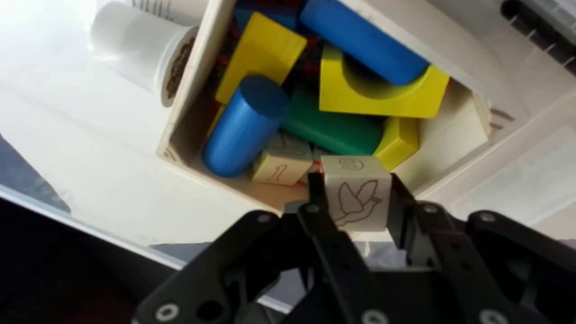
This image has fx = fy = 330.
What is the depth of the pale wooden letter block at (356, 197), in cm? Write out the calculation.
True span ~ 3.7 cm
Opposite edges: (356, 156), (356, 232)
Span in the image = 232 - 156 = 76 px
Depth = focal length * true span / span in the image = 330 * 3.7 / 76 = 16.1 cm
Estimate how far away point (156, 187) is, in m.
0.210
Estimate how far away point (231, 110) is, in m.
0.170
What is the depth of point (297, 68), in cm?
19.0
